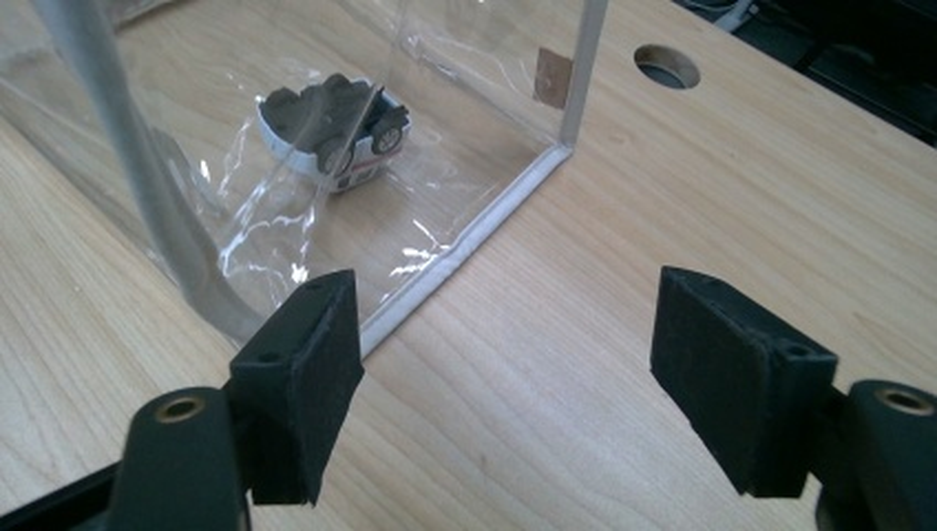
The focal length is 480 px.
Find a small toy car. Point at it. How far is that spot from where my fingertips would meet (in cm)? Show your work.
Where the fingertips would meet: pixel (505, 293), depth ≈ 11.2 cm
Small toy car: pixel (310, 118), depth ≈ 19.7 cm
Ahead = object depth - fingertip depth = 19.7 - 11.2 = 8.5 cm
Right of the fingertips ≈ -7.3 cm
Down from the fingertips ≈ -6.7 cm
Straight-line distance = √(ahead² + right² + down²) = √(8.5² + (-7.3)² + (-6.7)²) = 13.1 cm
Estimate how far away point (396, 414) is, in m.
0.19
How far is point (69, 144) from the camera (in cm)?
22.7
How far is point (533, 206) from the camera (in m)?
0.25
